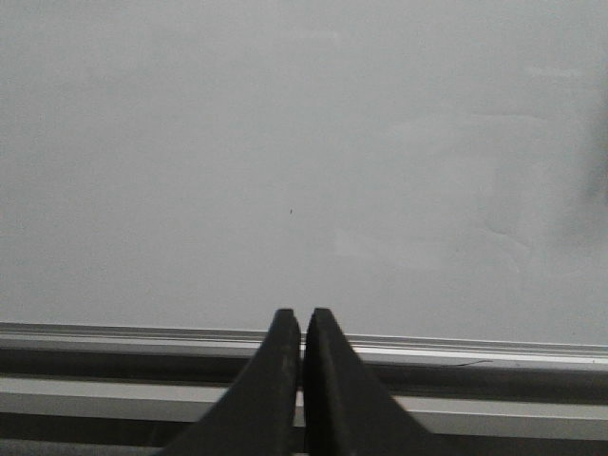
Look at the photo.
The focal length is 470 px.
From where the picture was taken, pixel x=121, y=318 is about 30.8 cm away.
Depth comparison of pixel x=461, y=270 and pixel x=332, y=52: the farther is pixel x=461, y=270.
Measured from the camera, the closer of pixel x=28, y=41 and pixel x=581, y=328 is pixel x=28, y=41.
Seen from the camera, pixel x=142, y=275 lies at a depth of 29.6 cm.
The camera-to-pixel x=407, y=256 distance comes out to 28.6 cm.
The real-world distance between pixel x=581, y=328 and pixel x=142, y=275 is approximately 28.0 cm.
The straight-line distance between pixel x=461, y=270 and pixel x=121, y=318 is 21.9 cm.
